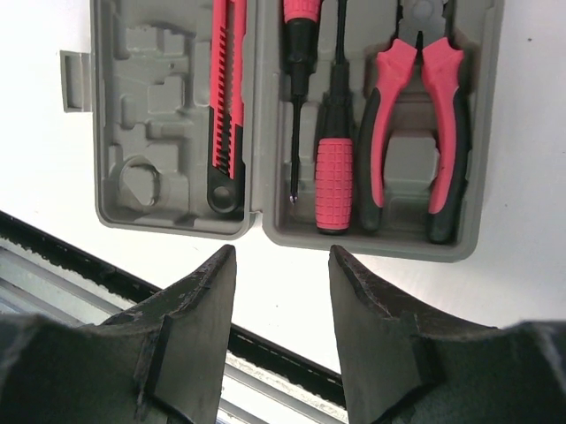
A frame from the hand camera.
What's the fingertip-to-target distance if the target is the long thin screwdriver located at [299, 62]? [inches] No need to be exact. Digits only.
5
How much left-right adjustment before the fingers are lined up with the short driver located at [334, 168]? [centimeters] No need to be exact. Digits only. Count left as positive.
-3
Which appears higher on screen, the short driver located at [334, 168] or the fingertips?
The short driver located at [334, 168].
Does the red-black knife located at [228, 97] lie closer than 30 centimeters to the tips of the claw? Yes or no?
Yes.
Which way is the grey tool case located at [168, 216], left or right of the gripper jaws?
left
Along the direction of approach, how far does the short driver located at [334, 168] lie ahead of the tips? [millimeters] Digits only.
64
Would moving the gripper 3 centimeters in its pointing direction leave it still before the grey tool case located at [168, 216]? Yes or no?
Yes.
